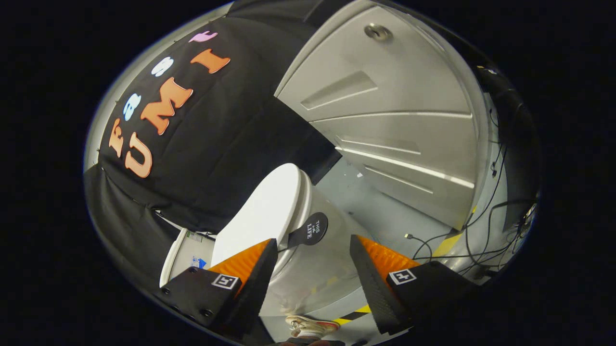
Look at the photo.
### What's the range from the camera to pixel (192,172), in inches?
32.8 in

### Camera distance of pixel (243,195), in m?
1.090 m

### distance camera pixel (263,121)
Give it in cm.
85.2 cm

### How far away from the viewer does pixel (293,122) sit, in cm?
92.9 cm

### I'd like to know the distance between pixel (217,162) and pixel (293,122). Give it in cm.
57.2 cm

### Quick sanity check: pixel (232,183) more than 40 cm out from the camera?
Yes

